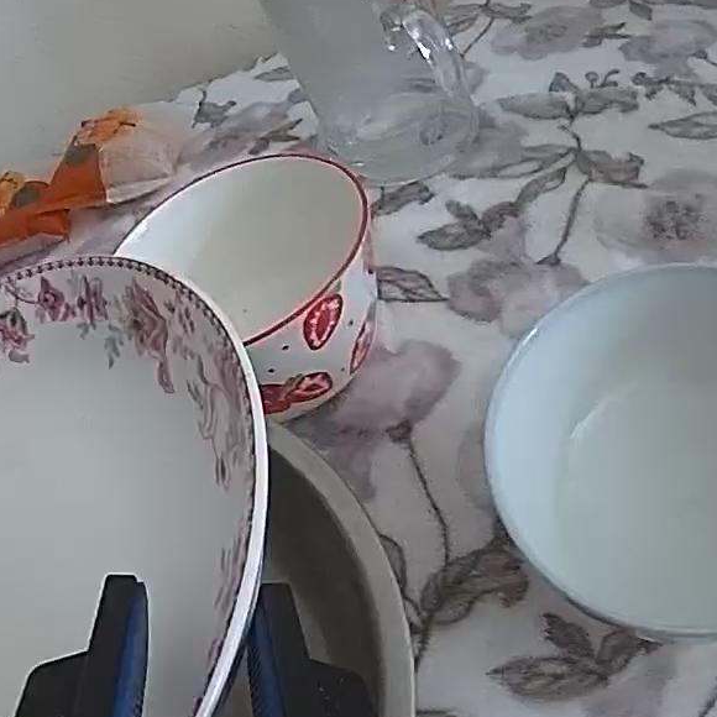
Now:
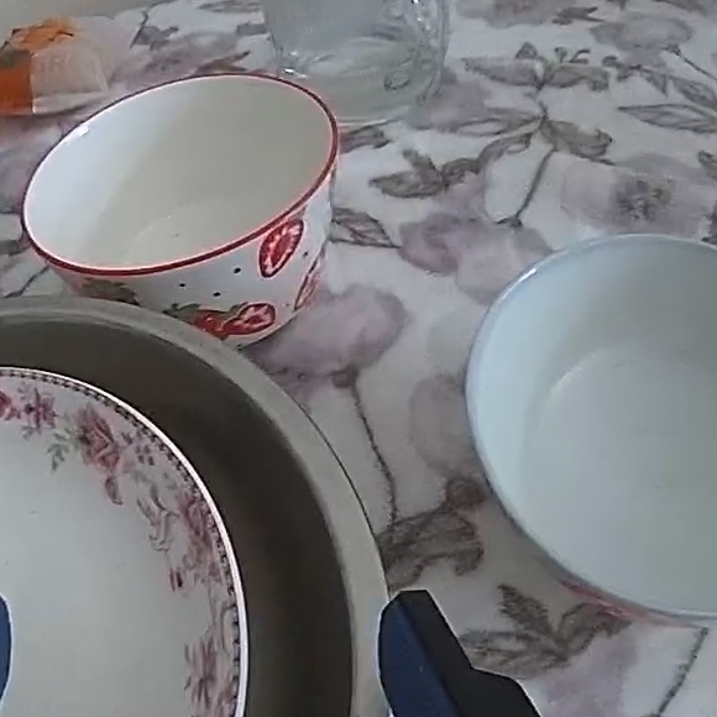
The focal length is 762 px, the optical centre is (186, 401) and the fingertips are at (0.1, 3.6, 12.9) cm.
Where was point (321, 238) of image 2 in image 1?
[366, 304]
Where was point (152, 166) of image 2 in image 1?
[206, 256]
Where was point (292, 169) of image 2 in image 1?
[326, 247]
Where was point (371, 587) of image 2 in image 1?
[394, 626]
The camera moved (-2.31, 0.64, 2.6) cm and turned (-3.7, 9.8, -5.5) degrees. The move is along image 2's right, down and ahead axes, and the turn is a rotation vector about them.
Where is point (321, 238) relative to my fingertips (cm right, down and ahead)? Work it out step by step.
In image 1: (366, 304)
Lens distortion: small
With the camera's turn undone = (366, 304) rotated by (3.7, -9.8, 5.5) degrees = (244, 268)
Disparity in x = 244 - 321 = -77 px
Pixels from centre = 244 - 186 = 58 px
Depth = (focal length * move right - pixels from centre * move ahead) / disparity = (762 * (-2.31) - 58 * 2.6) / (-77) = (-1760.22 - 150.8) / (-77) = -1911.02 / (-77) = 24.8 cm
Right of the camera ≈ 4.5 cm
Down from the camera ≈ -5.5 cm
From the fingertips = (right, down, depth) - fingertips = (4.5, -5.5, 24.8) - (0.1, 3.6, 12.9) = (4.4, -9.1, 11.9) cm
Would closing now pinch that exact spot? no
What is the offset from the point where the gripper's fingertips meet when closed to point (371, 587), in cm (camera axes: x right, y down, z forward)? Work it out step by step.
In image 1: (394, 626)
Lens distortion: noticeable, but triangulation still works here
With the camera's turn undone = (394, 626) rotated by (3.7, -9.8, 5.5) degrees = (238, 580)
Disparity in x = 238 - 371 = -133 px
Pixels from centre = 238 - 186 = 52 px
Depth = (focal length * move right - pixels from centre * move ahead) / disparity = (762 * (-2.31) - 52 * 2.6) / (-133) = (-1760.22 - 135.2) / (-133) = -1895.42 / (-133) = 14.3 cm
Right of the camera ≈ 3.6 cm
Down from the camera ≈ 3.6 cm
From the fingertips = (right, down, depth) - fingertips = (3.6, 3.6, 14.3) - (0.1, 3.6, 12.9) = (3.5, 0.0, 1.4) cm
Would closing now pinch that exact spot? maybe
